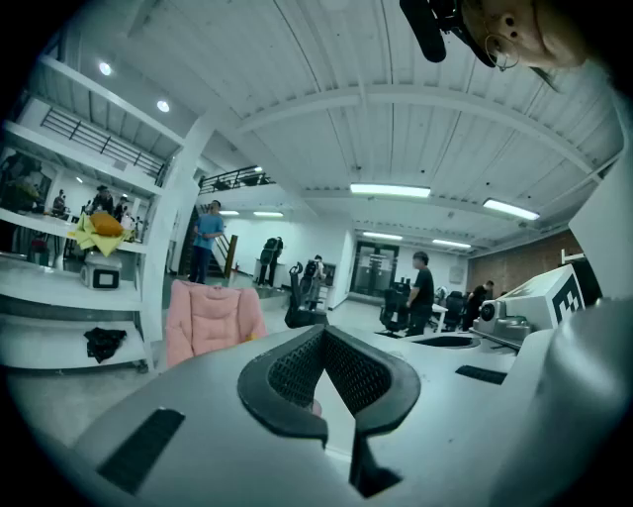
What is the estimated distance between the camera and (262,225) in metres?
4.911

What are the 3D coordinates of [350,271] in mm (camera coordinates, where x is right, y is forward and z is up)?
(1140, 5469, -706)

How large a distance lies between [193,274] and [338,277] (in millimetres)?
3431

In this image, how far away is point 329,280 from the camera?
4.073 meters

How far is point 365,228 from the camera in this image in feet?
15.516

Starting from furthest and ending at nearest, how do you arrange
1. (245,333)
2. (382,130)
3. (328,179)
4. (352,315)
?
(352,315)
(328,179)
(382,130)
(245,333)

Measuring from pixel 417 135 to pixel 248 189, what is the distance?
4397mm

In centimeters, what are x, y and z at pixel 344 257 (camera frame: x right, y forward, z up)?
(74.6, 446.5, -15.5)

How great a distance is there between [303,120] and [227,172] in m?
4.866

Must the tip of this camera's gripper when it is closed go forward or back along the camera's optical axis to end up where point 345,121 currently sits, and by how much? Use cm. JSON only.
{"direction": "forward", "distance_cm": 133.9}

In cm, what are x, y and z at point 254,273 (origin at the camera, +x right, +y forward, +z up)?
(-182.8, 399.4, -59.0)

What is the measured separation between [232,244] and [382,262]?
5.016m

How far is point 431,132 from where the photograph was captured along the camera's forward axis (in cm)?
120.3

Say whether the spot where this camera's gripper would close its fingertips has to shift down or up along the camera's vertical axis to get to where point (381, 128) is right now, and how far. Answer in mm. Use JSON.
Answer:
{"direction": "up", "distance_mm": 1550}

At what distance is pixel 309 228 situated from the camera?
14.823 feet

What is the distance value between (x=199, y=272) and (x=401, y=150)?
3.792m

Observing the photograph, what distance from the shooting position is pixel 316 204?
163.67 inches

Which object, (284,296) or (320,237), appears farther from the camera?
(320,237)

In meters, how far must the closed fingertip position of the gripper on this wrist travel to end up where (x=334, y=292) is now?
4.120

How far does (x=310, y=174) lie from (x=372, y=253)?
148.50 inches

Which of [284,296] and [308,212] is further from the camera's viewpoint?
[308,212]

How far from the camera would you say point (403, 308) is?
2.277 meters

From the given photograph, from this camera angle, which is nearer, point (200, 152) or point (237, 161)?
point (200, 152)

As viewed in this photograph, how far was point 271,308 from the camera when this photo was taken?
124.88 inches

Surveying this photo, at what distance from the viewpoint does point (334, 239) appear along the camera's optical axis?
430.2cm

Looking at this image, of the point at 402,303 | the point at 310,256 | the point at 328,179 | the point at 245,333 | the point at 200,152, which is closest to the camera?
the point at 245,333

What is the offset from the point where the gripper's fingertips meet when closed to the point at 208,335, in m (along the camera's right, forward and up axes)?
(-0.753, 0.682, -0.497)
